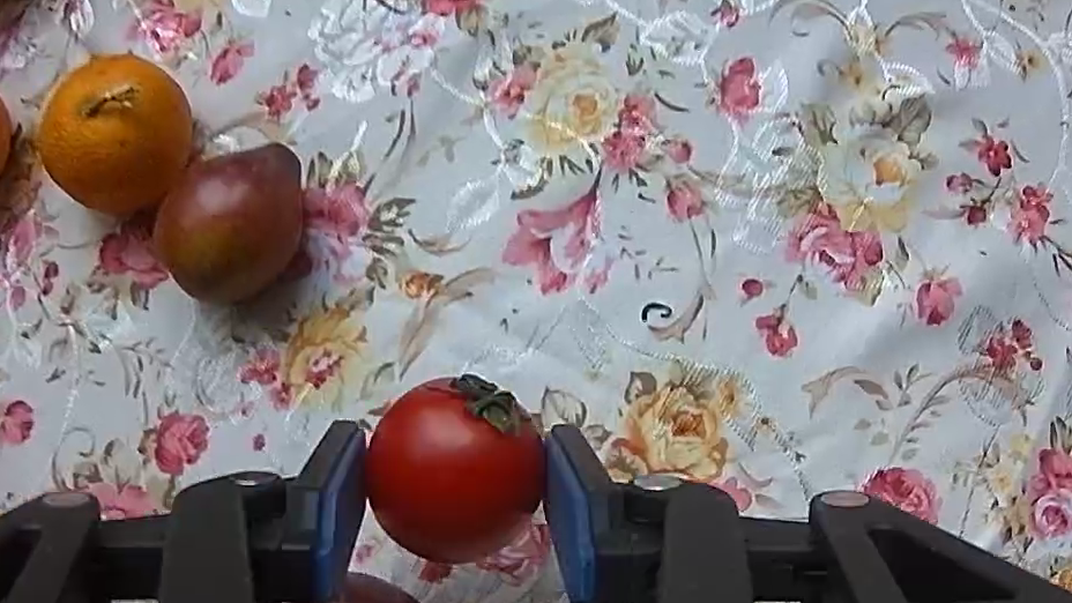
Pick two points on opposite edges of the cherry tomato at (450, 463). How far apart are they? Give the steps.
Physical span ≈ 2.8 cm
Edges: (410, 392), (499, 548)
Span in the image = √((499 − 410)² + (548 − 392)²) = 180 px
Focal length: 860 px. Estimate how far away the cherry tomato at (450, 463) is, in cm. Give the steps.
Depth = focal length × physical span / span in the image = 860 × 2.8 / 180 = 13.4 cm
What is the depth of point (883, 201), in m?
0.204
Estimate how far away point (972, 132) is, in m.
0.206
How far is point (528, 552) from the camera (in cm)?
18.9
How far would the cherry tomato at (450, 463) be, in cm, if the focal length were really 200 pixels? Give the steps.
Depth = focal length × physical span / span in the image = 200 × 2.8 / 180 = 3.1 cm
